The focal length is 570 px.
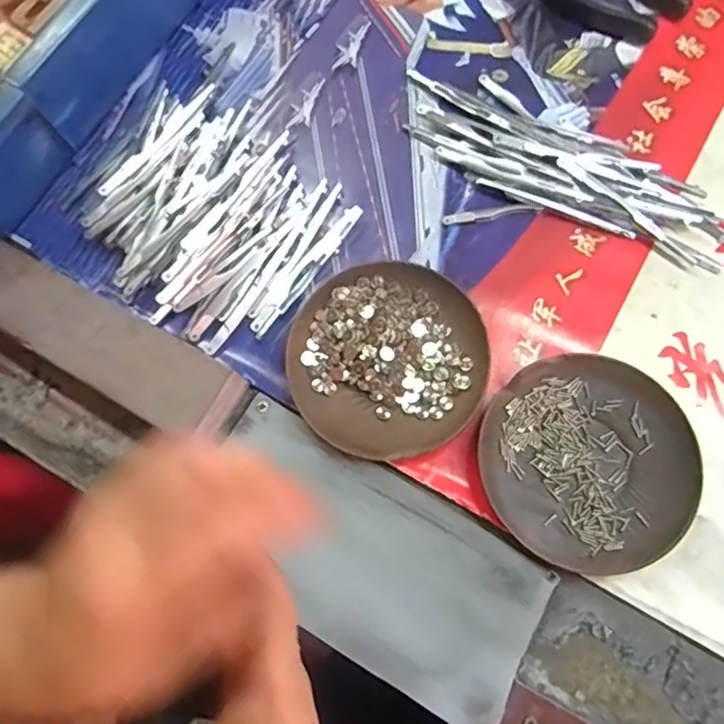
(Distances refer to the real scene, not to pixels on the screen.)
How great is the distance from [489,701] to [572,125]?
0.348 meters

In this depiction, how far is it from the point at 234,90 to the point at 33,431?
261 millimetres

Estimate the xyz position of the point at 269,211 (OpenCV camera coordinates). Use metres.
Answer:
(-0.058, -0.095, 0.363)

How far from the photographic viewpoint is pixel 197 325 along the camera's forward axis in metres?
0.353

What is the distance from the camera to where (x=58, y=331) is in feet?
1.104

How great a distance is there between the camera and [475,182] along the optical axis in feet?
1.217

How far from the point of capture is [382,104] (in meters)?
0.394

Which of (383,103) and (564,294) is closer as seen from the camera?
(564,294)

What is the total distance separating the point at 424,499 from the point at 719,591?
0.534 feet

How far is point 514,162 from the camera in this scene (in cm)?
36.3

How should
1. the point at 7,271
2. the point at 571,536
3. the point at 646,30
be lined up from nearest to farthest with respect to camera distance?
the point at 571,536
the point at 7,271
the point at 646,30

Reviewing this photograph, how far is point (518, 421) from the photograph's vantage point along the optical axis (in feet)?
1.060

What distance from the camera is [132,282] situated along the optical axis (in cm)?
35.8

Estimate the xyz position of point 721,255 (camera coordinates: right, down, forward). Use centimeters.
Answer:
(22.3, -6.6, 35.0)

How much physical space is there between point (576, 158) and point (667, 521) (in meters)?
0.223

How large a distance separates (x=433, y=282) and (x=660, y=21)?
0.832 ft

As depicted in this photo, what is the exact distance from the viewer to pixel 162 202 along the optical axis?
0.365 m

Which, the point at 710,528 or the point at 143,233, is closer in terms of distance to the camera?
the point at 710,528

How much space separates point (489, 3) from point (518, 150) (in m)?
0.132

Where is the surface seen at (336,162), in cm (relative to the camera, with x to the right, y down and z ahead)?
(-1.7, -13.5, 38.7)

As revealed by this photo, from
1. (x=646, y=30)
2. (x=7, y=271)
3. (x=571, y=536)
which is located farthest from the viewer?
(x=646, y=30)

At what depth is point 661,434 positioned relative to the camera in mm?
316

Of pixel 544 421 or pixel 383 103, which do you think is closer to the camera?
pixel 544 421
